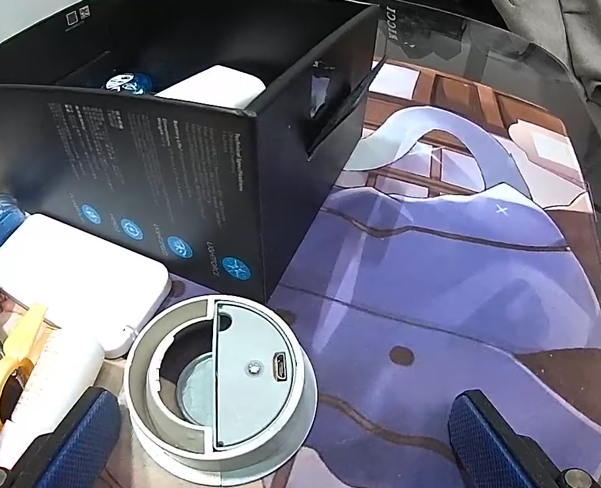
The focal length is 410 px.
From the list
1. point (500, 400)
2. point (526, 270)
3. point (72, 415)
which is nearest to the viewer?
point (72, 415)

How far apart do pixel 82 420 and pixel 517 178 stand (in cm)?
22.2

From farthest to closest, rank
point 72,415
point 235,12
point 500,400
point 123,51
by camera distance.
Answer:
1. point 123,51
2. point 235,12
3. point 500,400
4. point 72,415

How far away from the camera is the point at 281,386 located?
0.101m

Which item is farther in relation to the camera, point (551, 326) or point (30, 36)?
point (30, 36)

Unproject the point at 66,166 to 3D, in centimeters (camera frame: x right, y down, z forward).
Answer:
(-8.1, -2.9, 12.3)

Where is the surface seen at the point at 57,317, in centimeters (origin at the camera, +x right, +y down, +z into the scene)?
(-8.7, 2.5, 12.4)

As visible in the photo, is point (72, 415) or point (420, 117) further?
point (420, 117)

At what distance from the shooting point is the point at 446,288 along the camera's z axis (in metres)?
0.146

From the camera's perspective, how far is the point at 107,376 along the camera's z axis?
116 mm

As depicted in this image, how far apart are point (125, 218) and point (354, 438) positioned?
4.09 inches

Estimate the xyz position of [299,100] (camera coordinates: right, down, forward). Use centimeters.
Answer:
(0.0, -3.9, 10.5)

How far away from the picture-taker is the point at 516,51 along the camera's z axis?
1.230 ft

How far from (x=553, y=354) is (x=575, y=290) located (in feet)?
0.129

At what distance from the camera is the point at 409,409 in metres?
0.114

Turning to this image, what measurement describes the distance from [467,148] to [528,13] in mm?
616

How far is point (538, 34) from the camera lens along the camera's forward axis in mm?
579

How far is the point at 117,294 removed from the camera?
5.16 inches

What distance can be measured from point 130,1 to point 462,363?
24.8 cm

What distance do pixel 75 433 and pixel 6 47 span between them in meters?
0.197

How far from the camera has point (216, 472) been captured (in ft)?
0.321

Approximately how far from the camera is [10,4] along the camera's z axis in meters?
0.272

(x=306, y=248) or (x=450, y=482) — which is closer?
(x=450, y=482)
